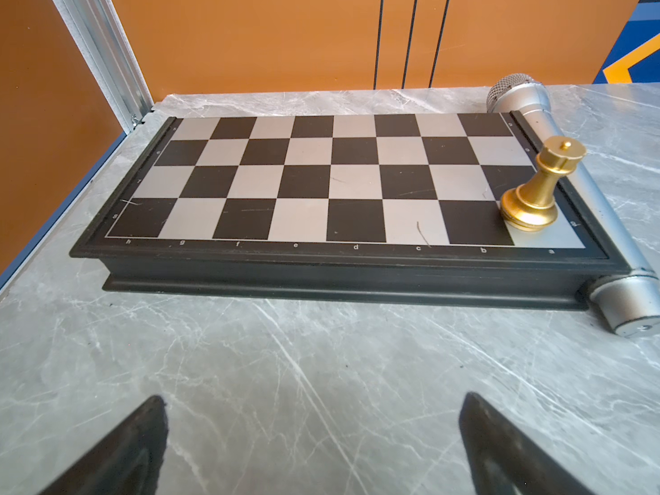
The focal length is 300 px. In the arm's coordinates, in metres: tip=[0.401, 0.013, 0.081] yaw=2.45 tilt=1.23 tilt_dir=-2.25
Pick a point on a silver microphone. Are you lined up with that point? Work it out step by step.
Silver microphone: pixel (632, 302)
Where the gripper would land if lowered straight down: (317, 458)
Offset right in the picture ≈ 0.168 m
Offset up in the picture ≈ 0.056 m
Picture right, in the arm's axes = (cos(yaw), sin(yaw)) = (cos(2.45), sin(2.45)) = (-0.770, 0.638)
Picture up, in the arm's axes = (-sin(yaw), cos(yaw)) = (-0.638, -0.770)
Move = offset right × picture right + offset up × picture up = 0.168 × (-0.770, 0.638) + 0.056 × (-0.638, -0.770) = (-0.165, 0.064) m
New position = tip + move = (0.401, 0.013) + (-0.165, 0.064) = (0.236, 0.077) m
Distance to move = √((-0.165)² + 0.064²) = 0.177 m
Lined up (within 0.02 m)? 0.177 ≥ 0.02, so no
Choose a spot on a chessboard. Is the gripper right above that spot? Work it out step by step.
Chessboard: pixel (314, 181)
Where the gripper would land if lowered straight down: (317, 458)
Offset right in the picture ≈ 0.002 m
Offset up in the picture ≈ 0.148 m
Picture right, in the arm's axes = (cos(yaw), sin(yaw)) = (cos(2.45), sin(2.45)) = (-0.770, 0.638)
Picture up, in the arm's axes = (-sin(yaw), cos(yaw)) = (-0.638, -0.770)
Move = offset right × picture right + offset up × picture up = 0.002 × (-0.770, 0.638) + 0.148 × (-0.638, -0.770) = (-0.096, -0.113) m
New position = tip + move = (0.401, 0.013) + (-0.096, -0.113) = (0.305, -0.100) m
Distance to move = √((-0.096)² + (-0.113)²) = 0.148 m
Lined up (within 0.02 m)? 0.148 ≥ 0.02, so no
